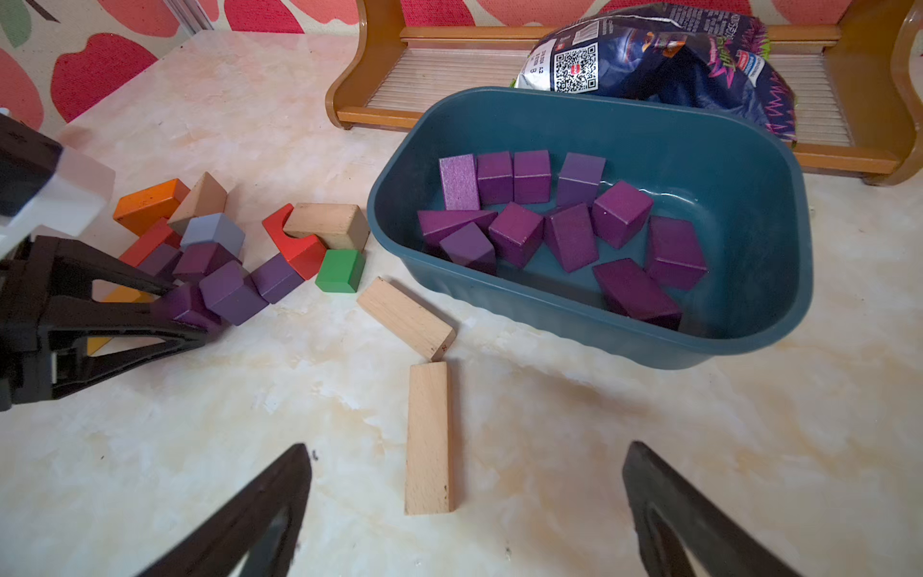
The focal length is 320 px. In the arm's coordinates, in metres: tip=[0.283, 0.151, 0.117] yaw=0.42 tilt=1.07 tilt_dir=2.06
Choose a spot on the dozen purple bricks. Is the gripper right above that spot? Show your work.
Dozen purple bricks: at (517, 232)
Where the gripper would land: (490, 487)
Gap right in the picture ≈ 0.027 m
Gap up in the picture ≈ 0.142 m
Picture right, in the arm's axes = (cos(yaw), sin(yaw)) = (cos(0.42), sin(0.42)) = (0.913, 0.408)
Picture up, in the arm's axes = (-sin(yaw), cos(yaw)) = (-0.408, 0.913)
Move = gap right × picture right + gap up × picture up = 0.027 × (0.913, 0.408) + 0.142 × (-0.408, 0.913) = (-0.033, 0.141) m
New position = tip + move = (0.283, 0.151) + (-0.033, 0.141) = (0.250, 0.292) m
Distance to move = √((-0.033)² + 0.141²) = 0.145 m
Lined up (within 0.02 m)? 0.145 ≥ 0.02, so no
